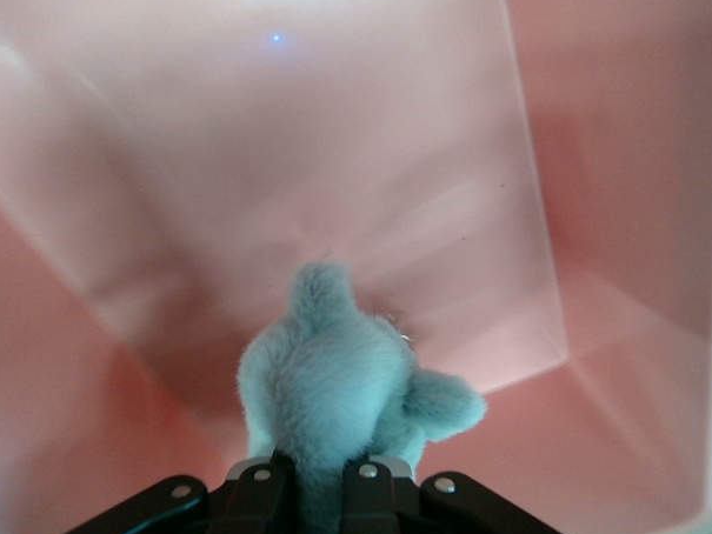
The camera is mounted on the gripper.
Input: What distance separates point (696, 168) from the camera, in mm? Tell me briefly.
Output: Depth: 124 mm.
Input: Depth to the pink bin near (637, 220), please. Report lengths in mm. Tell me briefly.
Output: The pink bin near (637, 220) sits about 156 mm away.
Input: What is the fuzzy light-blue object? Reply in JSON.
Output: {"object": "plush toy"}
Input: What's the spatial distance between point (78, 88) and point (614, 38), in mm? Tell me briefly.
Output: roughly 181 mm
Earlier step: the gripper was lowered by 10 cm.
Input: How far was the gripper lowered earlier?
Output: The gripper was lowered by 10 cm.
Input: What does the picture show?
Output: A black gripper is at a fluffy light-blue plush toy inside a pink, smooth-walled container.
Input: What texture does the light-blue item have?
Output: It has a soft, fuzzy, fur-like texture.
Input: Would point (670, 374) be farther from the viewpoint than point (614, 38)? (Y/N)
Output: Y
